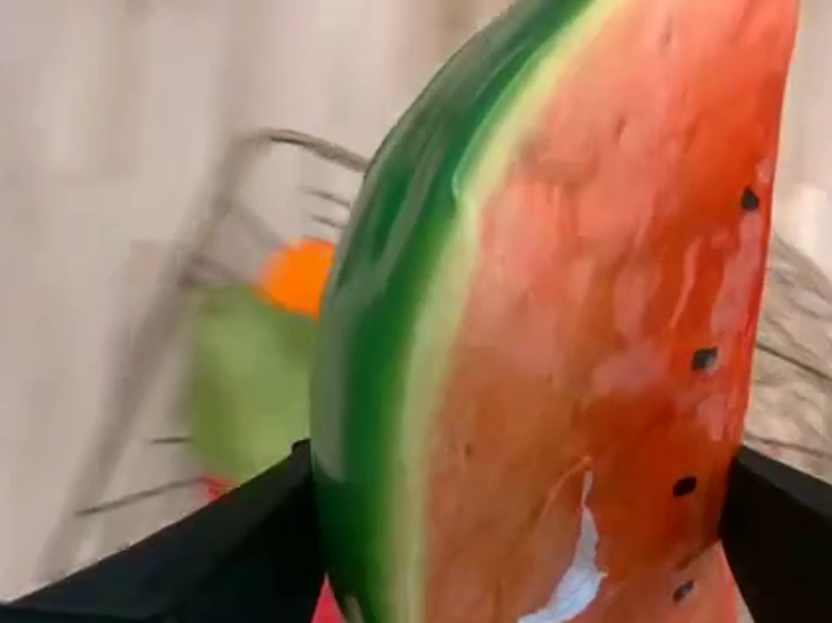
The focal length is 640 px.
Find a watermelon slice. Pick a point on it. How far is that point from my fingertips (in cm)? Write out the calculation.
Where the fingertips would meet: pixel (535, 464), depth ~ 10.9 cm
Watermelon slice: pixel (555, 354), depth ~ 6.9 cm
Forward = object depth - fingertip depth = 6.9 - 10.9 = -4.0 cm
Right of the fingertips ~ -0.2 cm
Down from the fingertips ~ -1.9 cm
Distance = sqrt(forward**2 + right**2 + down**2) = sqrt((-4.0)**2 + (-0.2)**2 + (-1.9)**2) = 4.4 cm
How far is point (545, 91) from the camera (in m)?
0.062
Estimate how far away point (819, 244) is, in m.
0.431
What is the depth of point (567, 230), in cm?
6.6
